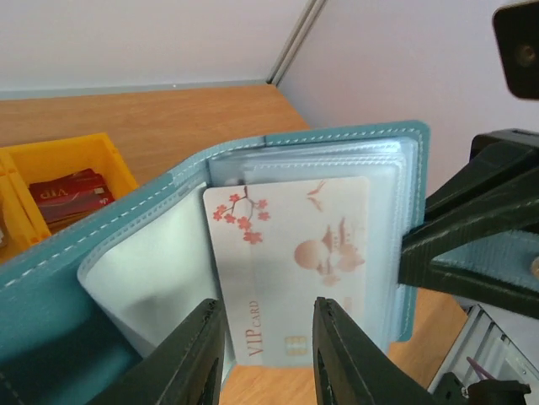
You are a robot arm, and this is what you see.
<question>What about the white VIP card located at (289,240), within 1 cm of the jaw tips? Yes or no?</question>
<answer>no</answer>
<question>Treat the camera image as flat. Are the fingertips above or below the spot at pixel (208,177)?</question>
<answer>below</answer>
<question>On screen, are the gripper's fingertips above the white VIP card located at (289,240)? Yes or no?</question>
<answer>no</answer>
